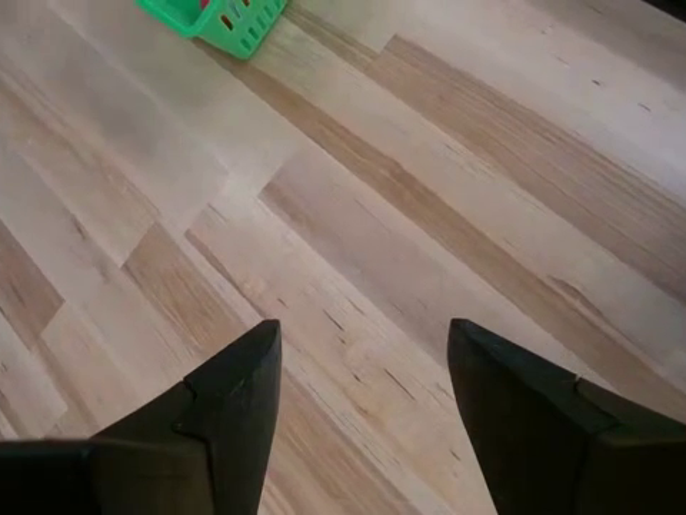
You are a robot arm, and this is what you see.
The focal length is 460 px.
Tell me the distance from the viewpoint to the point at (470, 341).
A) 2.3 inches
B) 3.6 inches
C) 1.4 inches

B)

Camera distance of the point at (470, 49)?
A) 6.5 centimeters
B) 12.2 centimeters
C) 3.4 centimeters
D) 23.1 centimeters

D)

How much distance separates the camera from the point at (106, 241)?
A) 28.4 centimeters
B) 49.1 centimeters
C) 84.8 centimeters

A)

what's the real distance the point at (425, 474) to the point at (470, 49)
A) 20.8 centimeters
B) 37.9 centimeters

A)

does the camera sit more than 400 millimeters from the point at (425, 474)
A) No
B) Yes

A)

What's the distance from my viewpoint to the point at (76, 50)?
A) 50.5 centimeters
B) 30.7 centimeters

B)

